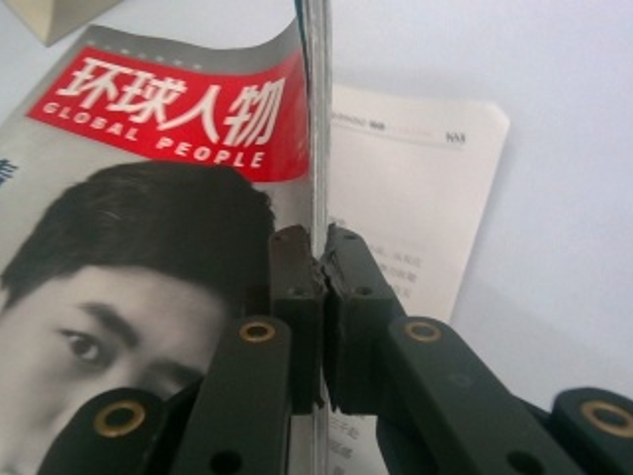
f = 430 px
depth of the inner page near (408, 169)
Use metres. 0.161
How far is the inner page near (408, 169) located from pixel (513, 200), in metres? 0.036
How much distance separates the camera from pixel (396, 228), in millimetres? 150
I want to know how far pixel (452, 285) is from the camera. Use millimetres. 139
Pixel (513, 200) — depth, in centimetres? 15.2
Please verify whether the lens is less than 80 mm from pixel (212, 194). no
